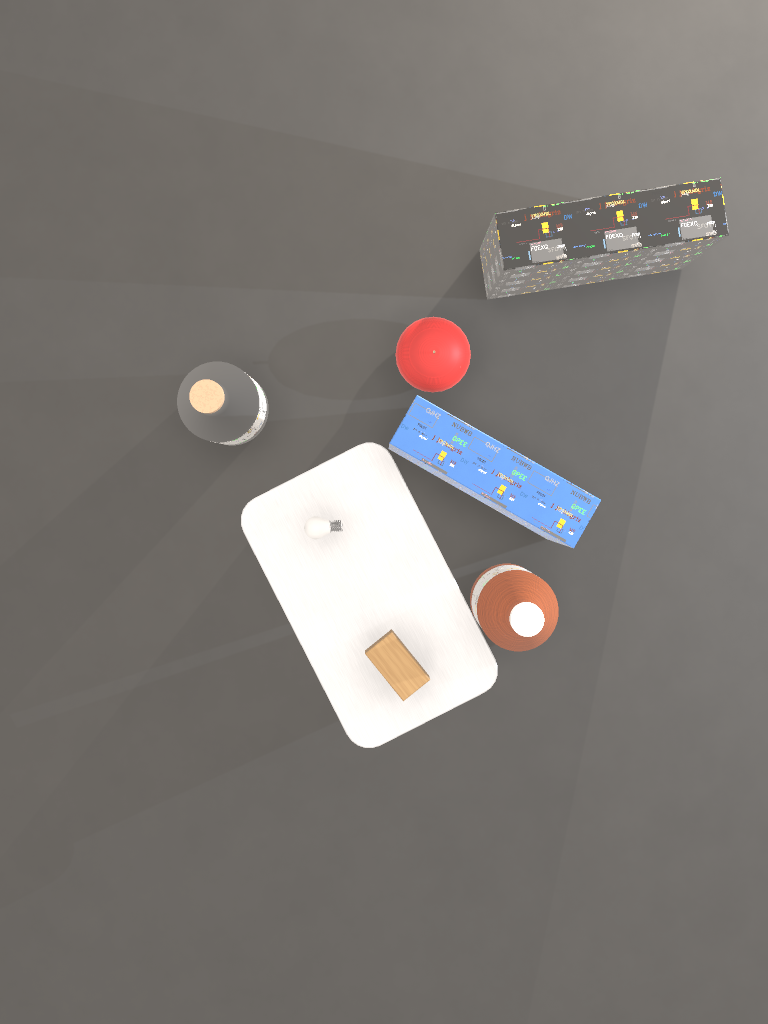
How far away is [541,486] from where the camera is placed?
5.768ft

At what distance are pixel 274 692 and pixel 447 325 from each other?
16.61 inches

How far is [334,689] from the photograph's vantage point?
1.883 metres

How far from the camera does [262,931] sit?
2.053 metres

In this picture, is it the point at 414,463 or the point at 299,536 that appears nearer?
the point at 299,536

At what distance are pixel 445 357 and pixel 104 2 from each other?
0.517 m

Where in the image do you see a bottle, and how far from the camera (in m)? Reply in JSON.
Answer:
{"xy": [514, 607], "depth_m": 1.759}

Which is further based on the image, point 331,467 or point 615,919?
point 615,919

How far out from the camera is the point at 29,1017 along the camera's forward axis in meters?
2.054

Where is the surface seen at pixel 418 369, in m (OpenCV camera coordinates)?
(0.035, -0.144, 1.979)

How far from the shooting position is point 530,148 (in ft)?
6.695

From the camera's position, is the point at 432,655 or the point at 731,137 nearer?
the point at 432,655

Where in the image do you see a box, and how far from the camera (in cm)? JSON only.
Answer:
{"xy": [493, 473], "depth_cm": 175.8}

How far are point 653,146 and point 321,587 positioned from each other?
0.588 metres

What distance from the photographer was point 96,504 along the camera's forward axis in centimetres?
204.6

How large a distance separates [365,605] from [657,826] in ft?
1.384

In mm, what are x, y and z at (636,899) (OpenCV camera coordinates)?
(264, 405, 2052)

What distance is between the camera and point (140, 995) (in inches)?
80.85

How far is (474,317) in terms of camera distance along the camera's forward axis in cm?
204.3
